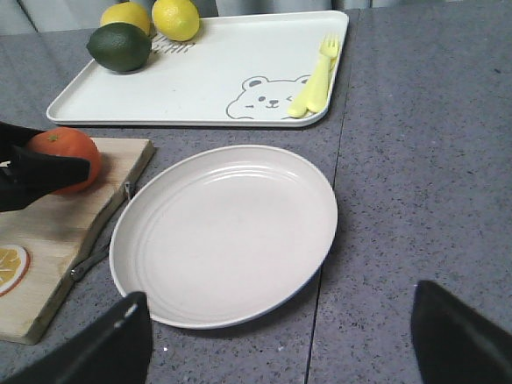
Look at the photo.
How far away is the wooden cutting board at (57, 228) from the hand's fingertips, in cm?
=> 37 cm.
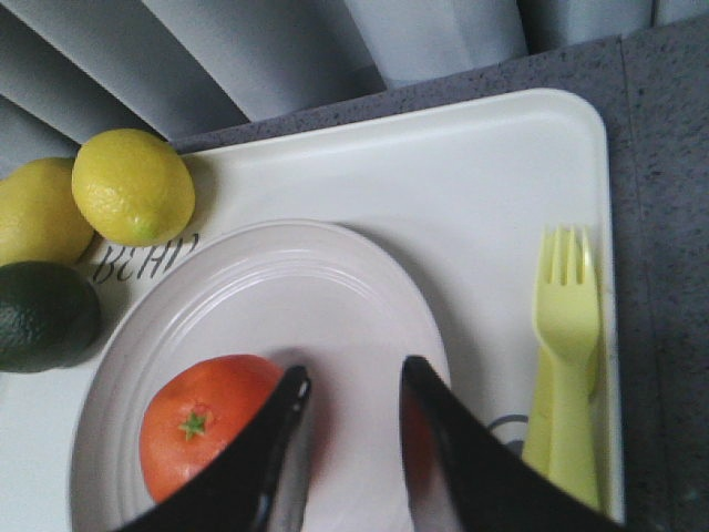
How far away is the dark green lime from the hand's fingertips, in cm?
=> 25 cm.
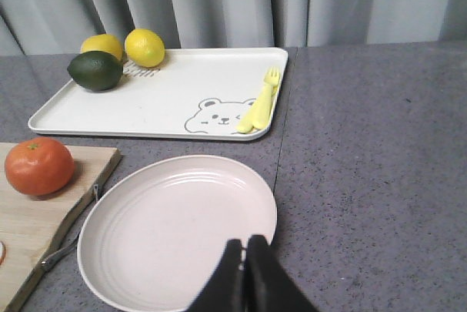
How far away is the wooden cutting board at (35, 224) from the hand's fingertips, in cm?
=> 38 cm.
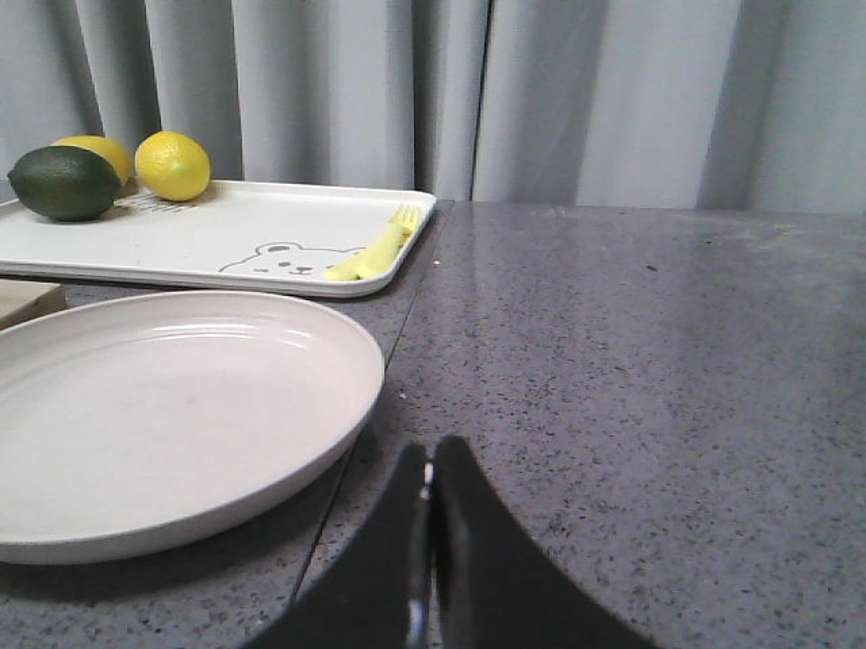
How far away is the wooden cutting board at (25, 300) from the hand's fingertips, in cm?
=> 37 cm.
